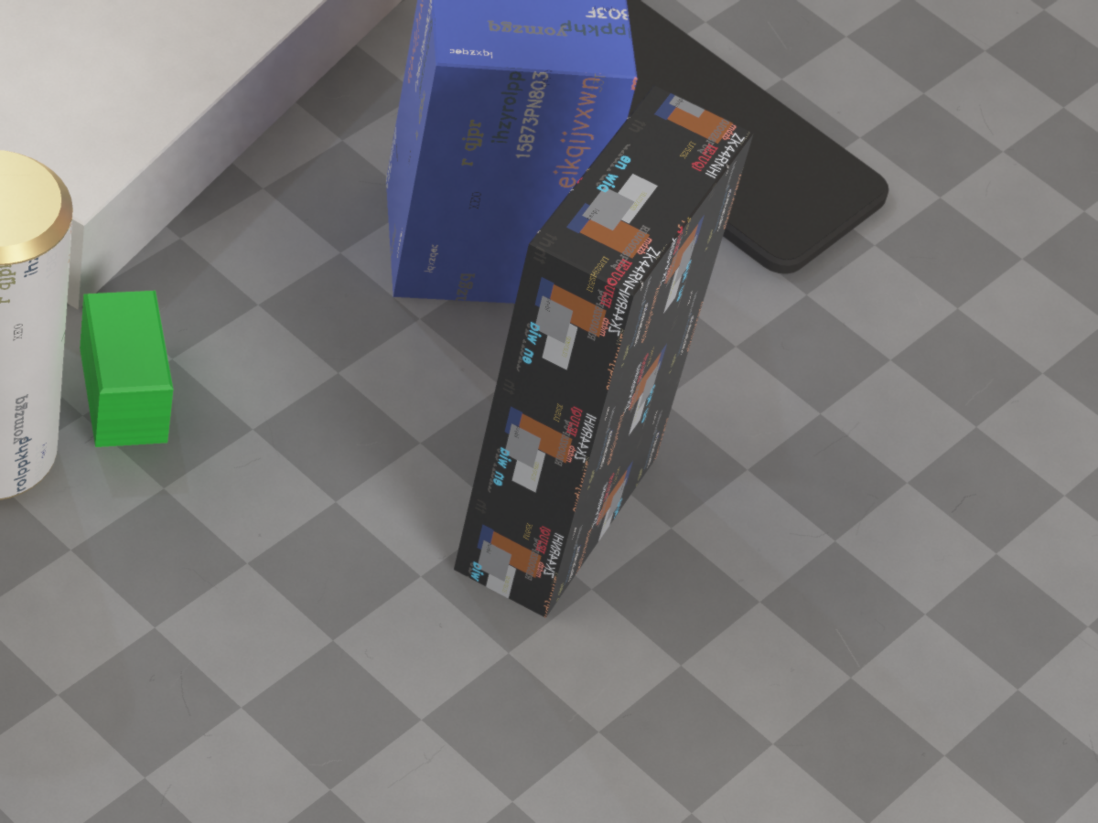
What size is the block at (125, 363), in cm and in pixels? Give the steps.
Real size ≈ 5.7 cm
Edges: (114, 293), (138, 443)
Apparent size = √((138 − 114)² + (443 − 293)²) = 152 px
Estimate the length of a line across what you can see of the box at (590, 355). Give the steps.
Real size ≈ 19.8 cm
Edges: (517, 603), (669, 93)
Apparent size = √((669 − 517)² + (603 − 93)²) = 532 px
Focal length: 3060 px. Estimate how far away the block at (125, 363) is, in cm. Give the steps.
Depth = focal length × real size / apparent size = 3060 × 5.7 / 152 = 114.8 cm
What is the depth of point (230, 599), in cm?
109.6
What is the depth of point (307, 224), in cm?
122.2
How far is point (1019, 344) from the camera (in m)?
1.244
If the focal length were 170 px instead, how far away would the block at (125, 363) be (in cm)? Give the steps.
Depth = focal length × real size / apparent size = 170 × 5.7 / 152 = 6.4 cm
